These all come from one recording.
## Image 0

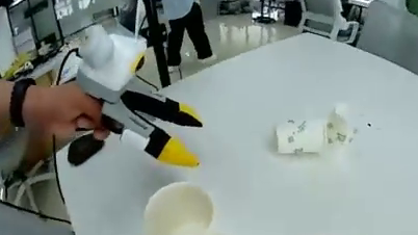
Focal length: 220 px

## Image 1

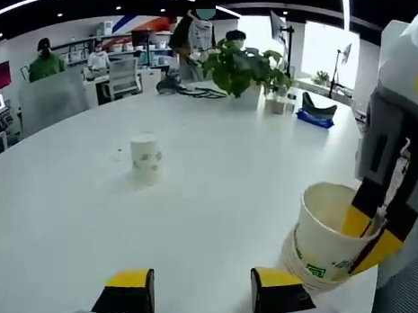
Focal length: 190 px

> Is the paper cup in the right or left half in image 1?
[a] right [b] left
b
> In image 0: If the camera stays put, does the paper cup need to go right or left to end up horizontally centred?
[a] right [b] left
b
